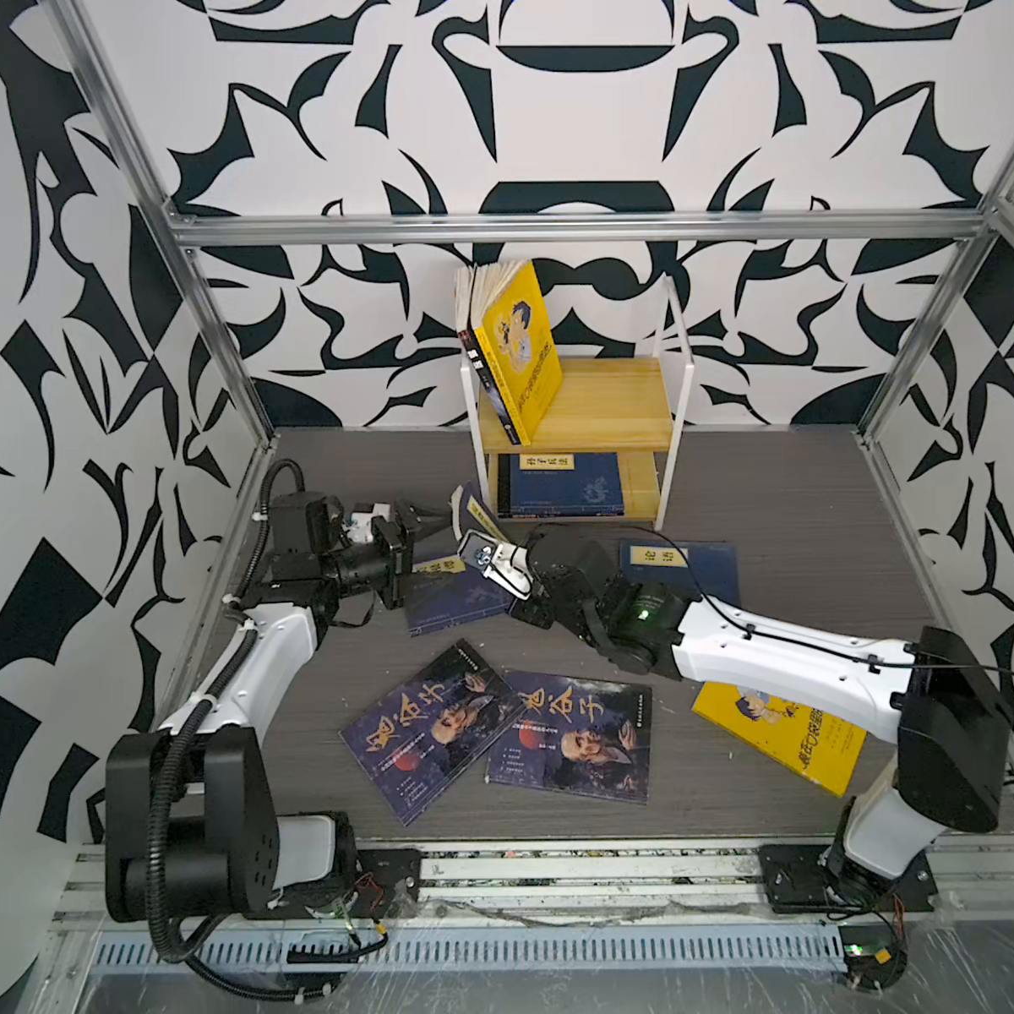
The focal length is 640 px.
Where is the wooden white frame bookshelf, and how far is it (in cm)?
(606, 444), 94.2 cm
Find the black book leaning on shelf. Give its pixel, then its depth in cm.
(470, 337), 78.4 cm
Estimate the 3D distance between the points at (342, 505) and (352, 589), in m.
0.096
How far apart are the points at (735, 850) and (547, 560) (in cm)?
48.8
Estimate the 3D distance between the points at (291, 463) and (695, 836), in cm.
66.2
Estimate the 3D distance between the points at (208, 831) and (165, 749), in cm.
6.7
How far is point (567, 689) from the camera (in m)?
0.893
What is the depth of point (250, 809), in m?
0.436
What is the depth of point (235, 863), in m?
0.423
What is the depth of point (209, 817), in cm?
42.2
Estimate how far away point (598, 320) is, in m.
1.107
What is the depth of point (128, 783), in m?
0.423
